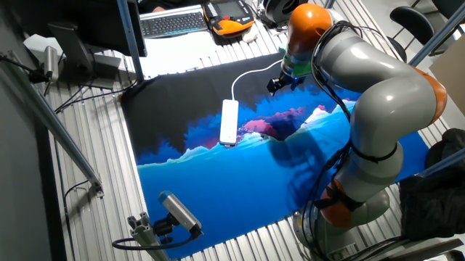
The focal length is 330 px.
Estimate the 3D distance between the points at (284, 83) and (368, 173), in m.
0.521
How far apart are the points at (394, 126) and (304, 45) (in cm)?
41.2
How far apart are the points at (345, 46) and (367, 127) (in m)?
0.242
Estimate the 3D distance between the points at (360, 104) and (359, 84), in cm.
12.2
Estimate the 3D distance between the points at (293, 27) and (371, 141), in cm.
43.7
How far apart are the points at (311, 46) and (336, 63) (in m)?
0.185
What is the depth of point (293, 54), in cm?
108.1
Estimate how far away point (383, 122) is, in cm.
70.5
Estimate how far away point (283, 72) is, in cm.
120.4
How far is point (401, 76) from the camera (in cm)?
75.6
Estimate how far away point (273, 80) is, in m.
1.237
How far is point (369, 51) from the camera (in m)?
0.824
